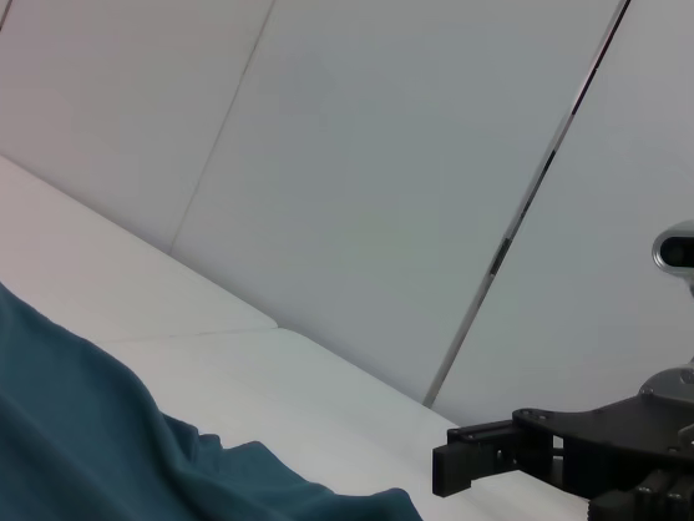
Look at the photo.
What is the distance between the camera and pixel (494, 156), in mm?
The z-distance from the camera to pixel (494, 156) is 818 mm.
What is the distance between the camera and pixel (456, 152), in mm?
The z-distance from the camera to pixel (456, 152) is 834 mm.
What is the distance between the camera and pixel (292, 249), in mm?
The z-distance from the camera to pixel (292, 249) is 912 mm.
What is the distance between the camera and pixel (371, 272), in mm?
The z-distance from the camera to pixel (371, 272) is 872 mm.
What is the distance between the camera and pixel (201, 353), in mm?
The z-distance from the camera to pixel (201, 353) is 683 mm.
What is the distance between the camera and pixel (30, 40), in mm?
The z-distance from the camera to pixel (30, 40) is 1062 mm.
